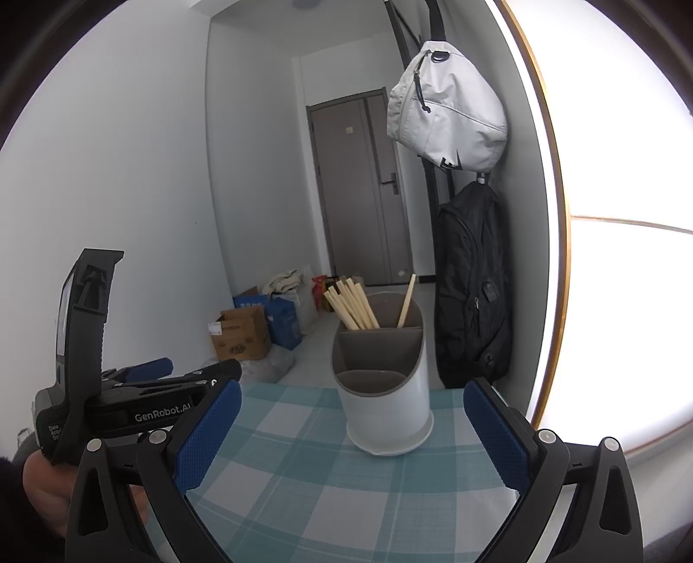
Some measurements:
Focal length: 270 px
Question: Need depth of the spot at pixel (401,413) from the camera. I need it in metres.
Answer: 0.264m.

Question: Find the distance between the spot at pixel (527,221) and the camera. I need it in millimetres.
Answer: 343mm.

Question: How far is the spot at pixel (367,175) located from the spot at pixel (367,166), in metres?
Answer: 0.097m.

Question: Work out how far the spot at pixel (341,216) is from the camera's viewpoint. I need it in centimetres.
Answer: 257.1cm.

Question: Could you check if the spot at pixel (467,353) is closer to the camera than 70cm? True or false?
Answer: True.

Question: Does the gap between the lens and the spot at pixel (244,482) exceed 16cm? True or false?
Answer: True.

